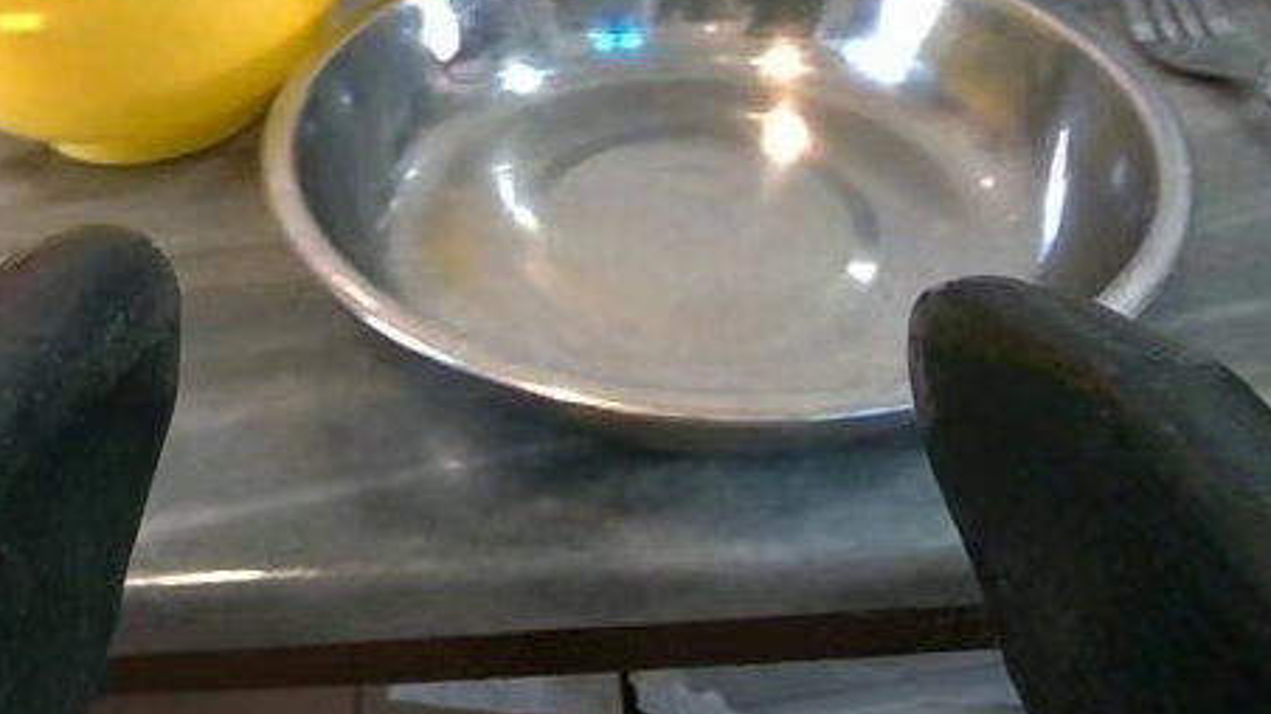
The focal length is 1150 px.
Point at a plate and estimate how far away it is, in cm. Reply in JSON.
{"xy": [724, 172], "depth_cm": 24.7}
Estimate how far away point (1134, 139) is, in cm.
20.0
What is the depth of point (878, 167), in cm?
23.8
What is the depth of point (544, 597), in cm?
18.2
